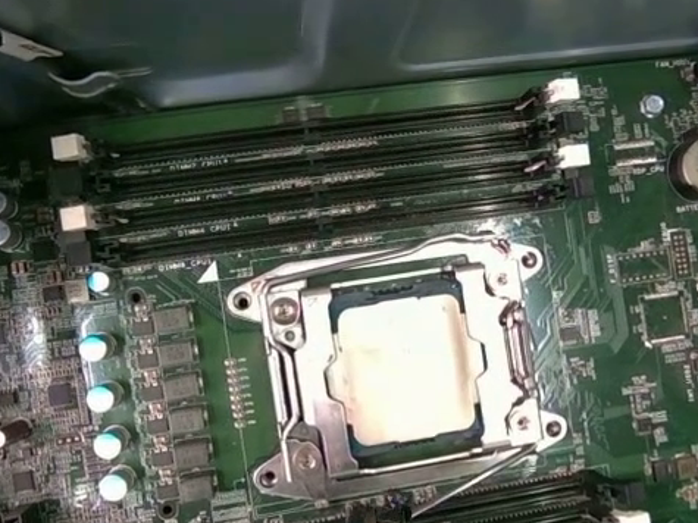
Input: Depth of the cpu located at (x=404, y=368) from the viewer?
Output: 180 millimetres
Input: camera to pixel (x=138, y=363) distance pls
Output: 178 millimetres
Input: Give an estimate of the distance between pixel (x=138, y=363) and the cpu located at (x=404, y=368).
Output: 83 millimetres
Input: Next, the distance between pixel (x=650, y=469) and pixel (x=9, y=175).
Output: 230 millimetres
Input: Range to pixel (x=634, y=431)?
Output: 195 millimetres
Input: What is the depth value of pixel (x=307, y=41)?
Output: 165 millimetres
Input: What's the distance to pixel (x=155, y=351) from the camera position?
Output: 179 millimetres
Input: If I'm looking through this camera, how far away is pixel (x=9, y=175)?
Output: 179 millimetres
